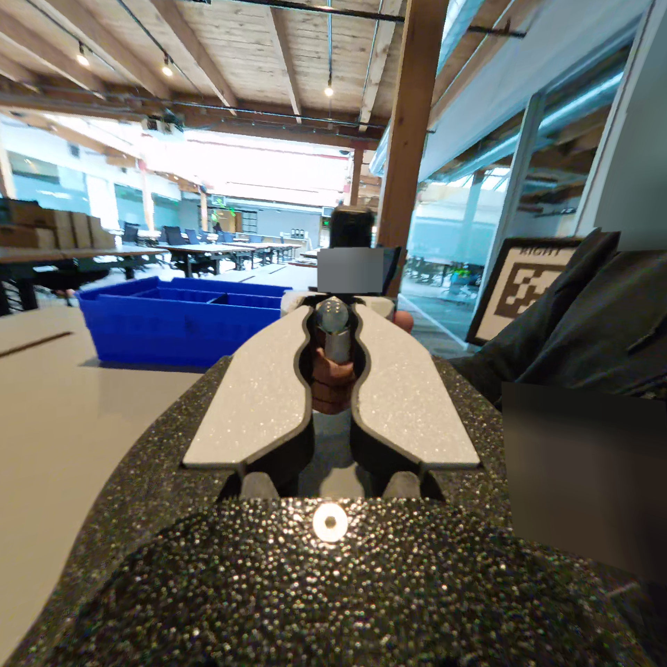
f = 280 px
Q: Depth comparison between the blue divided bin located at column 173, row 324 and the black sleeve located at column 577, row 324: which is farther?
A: The blue divided bin.
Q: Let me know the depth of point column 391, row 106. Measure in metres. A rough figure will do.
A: 4.7 m.
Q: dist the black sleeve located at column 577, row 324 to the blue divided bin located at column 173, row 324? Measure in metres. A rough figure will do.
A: 0.5 m.
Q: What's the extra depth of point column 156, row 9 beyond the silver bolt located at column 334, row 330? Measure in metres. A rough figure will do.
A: 2.8 m.
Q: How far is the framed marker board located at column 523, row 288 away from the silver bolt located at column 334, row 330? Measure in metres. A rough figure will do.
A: 0.8 m.
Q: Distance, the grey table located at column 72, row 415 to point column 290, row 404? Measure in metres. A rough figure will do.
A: 0.4 m.
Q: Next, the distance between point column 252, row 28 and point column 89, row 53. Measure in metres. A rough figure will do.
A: 2.6 m.
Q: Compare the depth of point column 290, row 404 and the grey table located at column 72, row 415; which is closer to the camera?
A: Point column 290, row 404.
